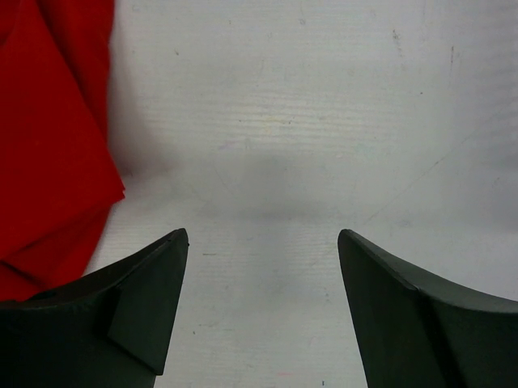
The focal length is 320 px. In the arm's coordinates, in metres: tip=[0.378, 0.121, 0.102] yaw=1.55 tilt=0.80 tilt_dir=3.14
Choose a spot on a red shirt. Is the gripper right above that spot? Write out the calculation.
Red shirt: at (48, 121)
Spot straight below the gripper: (265, 213)
Gap right in the image ≈ -0.127 m
Gap up in the image ≈ 0.060 m
Image right, in the arm's axes = (cos(yaw), sin(yaw)) = (cos(1.55), sin(1.55)) = (0.021, 1.000)
Image up, in the arm's axes = (-sin(yaw), cos(yaw)) = (-1.000, 0.021)
Move = gap right · image right + gap up · image up = -0.127 · (0.021, 1.000) + 0.060 · (-1.000, 0.021) = (-0.063, -0.126) m
Target = tip + move = (0.378, 0.121) + (-0.063, -0.126) = (0.315, -0.005) m
Length of the move = √((-0.063)² + (-0.126)²) = 0.141 m
Lined up (within 0.02 m)? 0.141 ≥ 0.02, so no
